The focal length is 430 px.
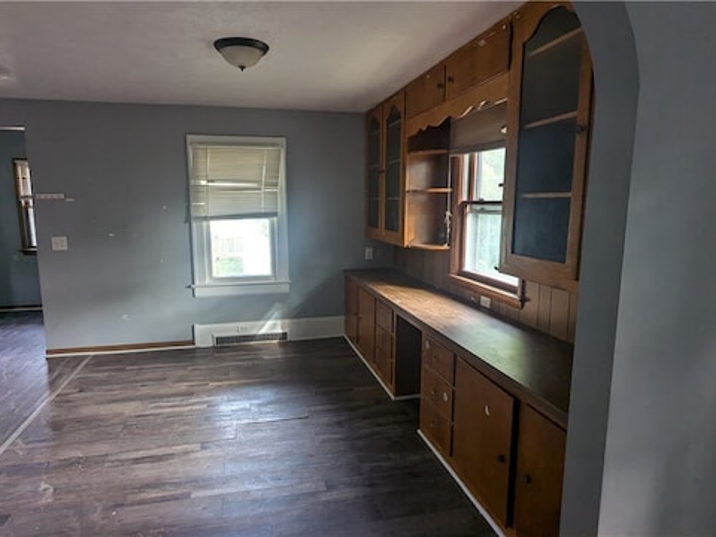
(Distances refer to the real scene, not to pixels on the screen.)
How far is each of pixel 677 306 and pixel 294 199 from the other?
3.75 metres

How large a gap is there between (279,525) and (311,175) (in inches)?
129

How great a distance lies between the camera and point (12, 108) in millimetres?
3685

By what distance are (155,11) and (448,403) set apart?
2.47m

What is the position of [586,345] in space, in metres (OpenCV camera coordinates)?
(0.58, 0.19, 1.11)

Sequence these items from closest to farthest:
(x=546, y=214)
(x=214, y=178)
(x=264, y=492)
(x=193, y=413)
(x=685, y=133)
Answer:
1. (x=685, y=133)
2. (x=546, y=214)
3. (x=264, y=492)
4. (x=193, y=413)
5. (x=214, y=178)

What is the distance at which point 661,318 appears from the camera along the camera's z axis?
1.04m

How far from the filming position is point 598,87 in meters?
1.02

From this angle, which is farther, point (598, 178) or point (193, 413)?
point (193, 413)

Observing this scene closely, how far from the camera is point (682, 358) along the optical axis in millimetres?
1078

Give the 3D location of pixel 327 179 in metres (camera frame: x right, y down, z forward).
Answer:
(-0.33, -0.93, 4.48)

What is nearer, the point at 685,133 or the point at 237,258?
the point at 685,133

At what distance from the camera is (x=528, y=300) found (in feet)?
7.87

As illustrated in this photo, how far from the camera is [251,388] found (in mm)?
3412

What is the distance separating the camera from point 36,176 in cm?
379

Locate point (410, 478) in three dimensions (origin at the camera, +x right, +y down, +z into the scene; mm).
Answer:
(284, 1145, 2352)

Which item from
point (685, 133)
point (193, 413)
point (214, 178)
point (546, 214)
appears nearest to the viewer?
point (685, 133)

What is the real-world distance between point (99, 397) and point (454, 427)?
8.80 ft

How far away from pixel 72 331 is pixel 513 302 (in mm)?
4037

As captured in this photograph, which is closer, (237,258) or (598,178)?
(598,178)

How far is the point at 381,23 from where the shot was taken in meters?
2.17

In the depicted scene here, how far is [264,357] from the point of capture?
4106mm

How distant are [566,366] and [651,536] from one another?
30.2 inches
